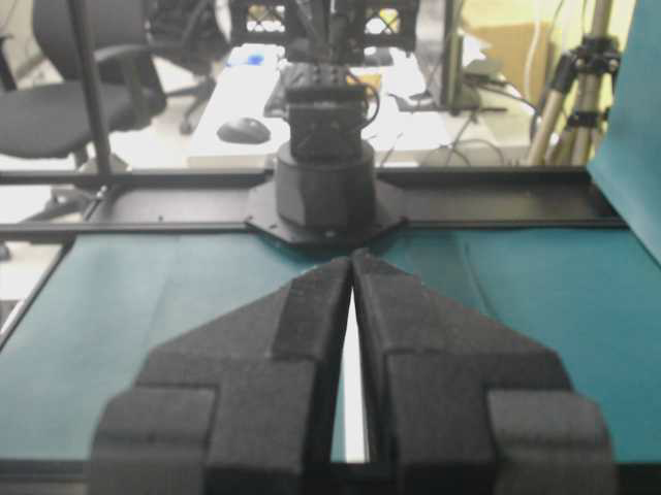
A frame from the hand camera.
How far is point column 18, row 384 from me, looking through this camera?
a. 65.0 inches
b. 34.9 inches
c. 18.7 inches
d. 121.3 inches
c

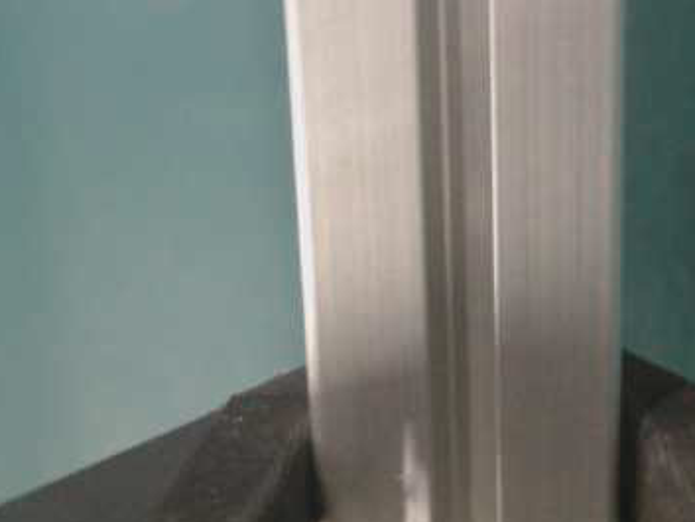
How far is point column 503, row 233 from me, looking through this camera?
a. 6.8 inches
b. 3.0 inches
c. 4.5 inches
c

